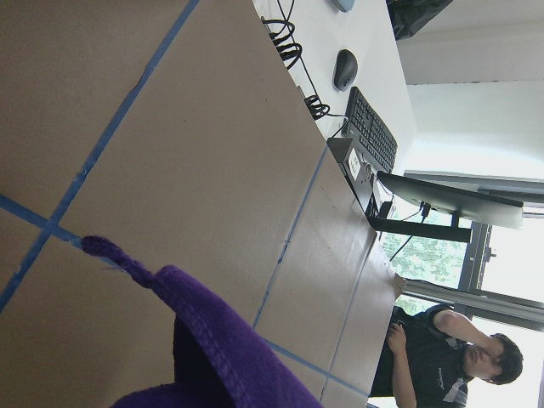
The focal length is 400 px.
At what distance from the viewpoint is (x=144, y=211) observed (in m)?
0.456

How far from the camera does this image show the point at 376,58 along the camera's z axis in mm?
1235

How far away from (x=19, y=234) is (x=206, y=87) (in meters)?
0.279

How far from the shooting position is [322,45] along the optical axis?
942 millimetres

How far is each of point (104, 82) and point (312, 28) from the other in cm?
62.5

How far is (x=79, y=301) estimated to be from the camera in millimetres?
401

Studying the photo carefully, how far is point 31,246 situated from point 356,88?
3.145ft

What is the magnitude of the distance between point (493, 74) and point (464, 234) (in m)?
1.377

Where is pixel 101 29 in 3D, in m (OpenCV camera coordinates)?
(-0.167, -0.173, 0.385)

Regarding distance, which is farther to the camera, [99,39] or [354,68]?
[354,68]

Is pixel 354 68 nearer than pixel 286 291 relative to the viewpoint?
No

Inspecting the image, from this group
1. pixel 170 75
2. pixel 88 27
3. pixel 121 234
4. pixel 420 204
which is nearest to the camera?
pixel 88 27

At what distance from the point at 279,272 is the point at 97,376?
1.177ft

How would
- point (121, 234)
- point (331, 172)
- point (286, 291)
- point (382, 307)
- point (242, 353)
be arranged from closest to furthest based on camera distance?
point (242, 353) → point (121, 234) → point (286, 291) → point (331, 172) → point (382, 307)

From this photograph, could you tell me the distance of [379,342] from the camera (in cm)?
130.4

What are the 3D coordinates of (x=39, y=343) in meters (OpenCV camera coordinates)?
(-0.221, 0.130, 0.373)

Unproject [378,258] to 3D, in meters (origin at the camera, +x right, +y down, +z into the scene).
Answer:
(0.318, 0.157, 1.185)

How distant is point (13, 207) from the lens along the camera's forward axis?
0.340 m

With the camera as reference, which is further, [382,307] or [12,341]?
[382,307]

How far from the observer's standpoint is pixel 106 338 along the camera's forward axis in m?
0.434

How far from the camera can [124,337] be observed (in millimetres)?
454

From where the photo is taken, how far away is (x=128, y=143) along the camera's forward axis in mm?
427

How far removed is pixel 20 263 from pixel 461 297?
1.381 metres
